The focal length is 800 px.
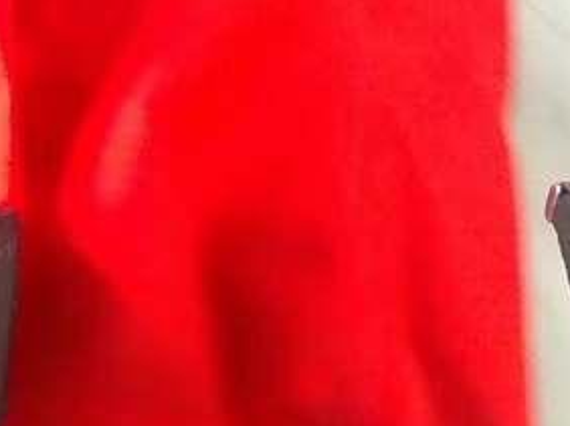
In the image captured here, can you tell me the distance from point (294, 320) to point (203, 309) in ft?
0.047

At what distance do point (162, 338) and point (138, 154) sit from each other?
0.078ft

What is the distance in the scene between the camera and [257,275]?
0.358 feet

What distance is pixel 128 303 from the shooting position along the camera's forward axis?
0.097m

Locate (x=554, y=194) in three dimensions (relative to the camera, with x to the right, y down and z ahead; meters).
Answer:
(0.035, -0.002, 0.106)

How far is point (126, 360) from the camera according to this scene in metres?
0.096

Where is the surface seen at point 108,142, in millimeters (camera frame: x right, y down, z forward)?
(-23, -9, 100)

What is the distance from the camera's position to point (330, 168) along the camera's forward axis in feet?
0.397

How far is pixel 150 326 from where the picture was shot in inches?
3.84

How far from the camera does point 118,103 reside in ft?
0.338

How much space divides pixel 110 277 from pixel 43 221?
1.1cm

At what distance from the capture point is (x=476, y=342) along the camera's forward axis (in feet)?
0.425

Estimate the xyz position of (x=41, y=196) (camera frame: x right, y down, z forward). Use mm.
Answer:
(-30, -2, 96)

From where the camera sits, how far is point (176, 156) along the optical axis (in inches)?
4.15

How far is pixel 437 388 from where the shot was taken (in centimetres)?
12.2

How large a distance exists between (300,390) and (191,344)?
17 mm

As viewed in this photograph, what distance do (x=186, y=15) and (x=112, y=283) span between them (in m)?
0.042

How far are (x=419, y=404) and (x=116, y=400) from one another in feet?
0.153
